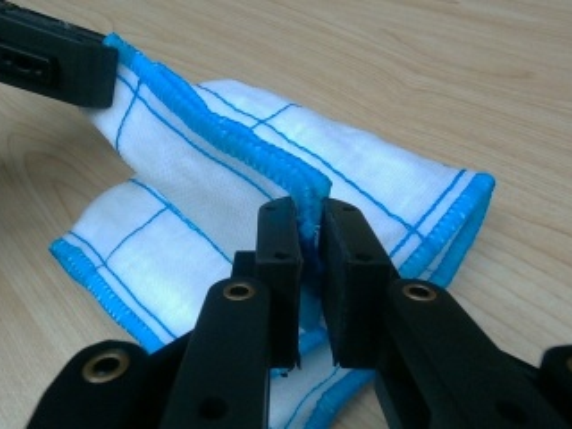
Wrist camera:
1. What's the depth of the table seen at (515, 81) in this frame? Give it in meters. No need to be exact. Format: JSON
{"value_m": 0.23}
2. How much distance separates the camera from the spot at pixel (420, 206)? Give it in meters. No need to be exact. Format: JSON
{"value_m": 0.14}
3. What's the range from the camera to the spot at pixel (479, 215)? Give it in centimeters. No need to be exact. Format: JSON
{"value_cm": 15}
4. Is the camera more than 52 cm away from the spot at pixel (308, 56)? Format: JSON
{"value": false}
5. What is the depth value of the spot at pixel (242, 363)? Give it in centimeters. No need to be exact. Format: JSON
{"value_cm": 5}
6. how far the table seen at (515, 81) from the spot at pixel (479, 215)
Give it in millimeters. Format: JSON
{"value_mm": 119}
